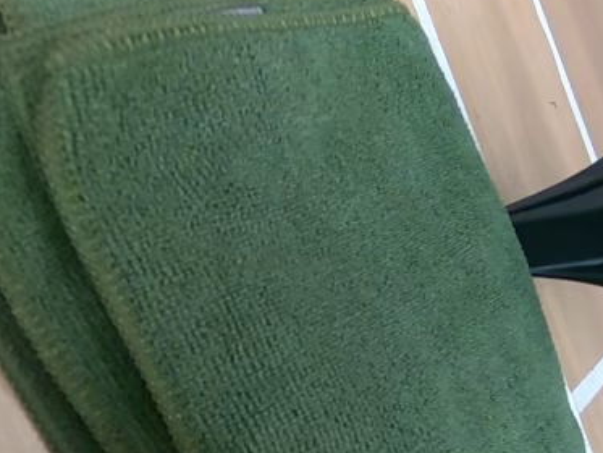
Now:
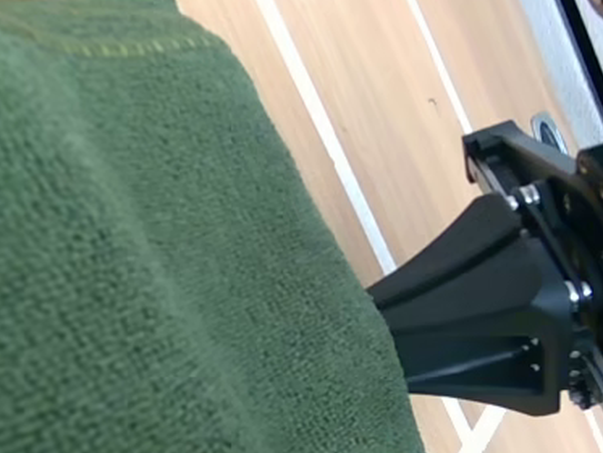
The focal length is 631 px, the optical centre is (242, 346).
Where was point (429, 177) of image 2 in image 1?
[546, 167]
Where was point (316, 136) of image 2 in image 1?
hidden
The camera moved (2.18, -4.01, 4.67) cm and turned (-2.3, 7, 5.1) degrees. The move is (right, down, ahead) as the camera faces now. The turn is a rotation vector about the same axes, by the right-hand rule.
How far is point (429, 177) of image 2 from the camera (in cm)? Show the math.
Same point in image 1: (546, 167)
Lens distortion: small
Without the rotation = (546, 167) rotated by (2.3, -7, -5.1) degrees = (442, 126)
Shift in y = 126 - 177 = -51 px
Pixels from centre = 126 - 346 = -220 px
Depth = (focal length · move down - pixels from centre · move ahead) / shift = (631 · (-4.01) - (-220) · 4.67) / (-51) = (-2530.31 - (-1027.4)) / (-51) = -1502.91 / (-51) = 29.5 cm
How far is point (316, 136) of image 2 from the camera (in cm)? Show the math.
Same point in image 1: hidden, so can't triangulate
Depth ≈ 23.0 cm
